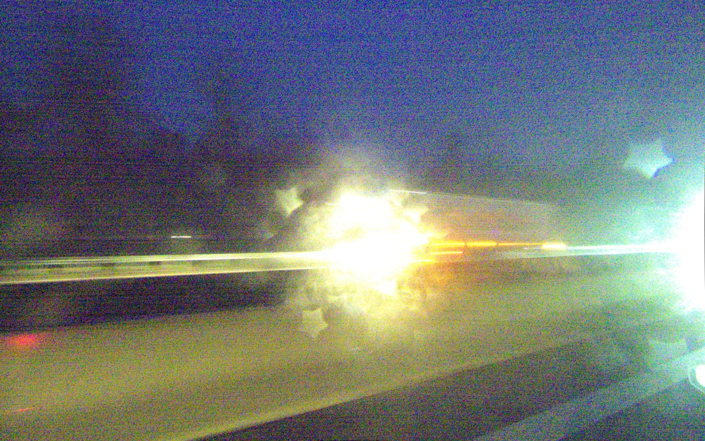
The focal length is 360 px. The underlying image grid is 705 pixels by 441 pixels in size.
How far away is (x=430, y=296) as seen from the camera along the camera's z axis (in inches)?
154

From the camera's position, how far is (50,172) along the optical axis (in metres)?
22.7

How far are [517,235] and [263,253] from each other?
16.9m

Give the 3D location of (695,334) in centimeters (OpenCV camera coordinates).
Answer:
(476, 150, 506)

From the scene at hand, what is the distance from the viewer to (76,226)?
86.2 ft

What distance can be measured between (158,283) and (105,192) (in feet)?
86.0

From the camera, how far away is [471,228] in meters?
22.4

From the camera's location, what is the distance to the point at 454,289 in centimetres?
408

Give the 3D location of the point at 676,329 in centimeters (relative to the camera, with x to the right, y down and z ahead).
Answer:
(478, 152, 539)

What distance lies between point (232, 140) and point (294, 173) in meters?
8.99

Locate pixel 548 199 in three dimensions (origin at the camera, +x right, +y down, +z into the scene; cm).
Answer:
(1427, -165, 2676)

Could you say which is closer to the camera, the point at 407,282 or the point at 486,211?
the point at 407,282

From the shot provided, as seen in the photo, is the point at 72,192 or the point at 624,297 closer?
the point at 624,297

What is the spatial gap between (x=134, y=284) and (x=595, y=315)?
6138mm

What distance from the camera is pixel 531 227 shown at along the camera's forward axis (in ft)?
83.8

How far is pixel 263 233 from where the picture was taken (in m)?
37.6

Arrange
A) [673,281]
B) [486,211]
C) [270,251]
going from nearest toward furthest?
[673,281], [270,251], [486,211]

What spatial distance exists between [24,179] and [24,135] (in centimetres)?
370

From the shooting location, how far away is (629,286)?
617cm

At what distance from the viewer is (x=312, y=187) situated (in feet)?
94.2

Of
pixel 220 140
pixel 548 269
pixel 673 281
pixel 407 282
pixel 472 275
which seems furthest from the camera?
pixel 220 140

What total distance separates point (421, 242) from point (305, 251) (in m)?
7.28

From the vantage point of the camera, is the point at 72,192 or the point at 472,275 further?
the point at 72,192
